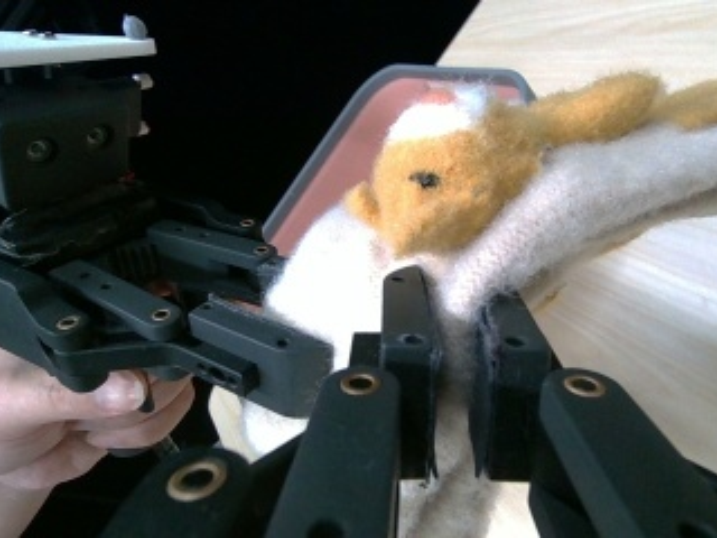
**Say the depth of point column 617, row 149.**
About 96 millimetres.

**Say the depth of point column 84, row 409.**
About 160 millimetres.

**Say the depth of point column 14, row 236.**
About 156 millimetres.

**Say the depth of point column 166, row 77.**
About 913 millimetres.

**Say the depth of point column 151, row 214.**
About 186 millimetres.

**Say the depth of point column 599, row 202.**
About 93 millimetres.

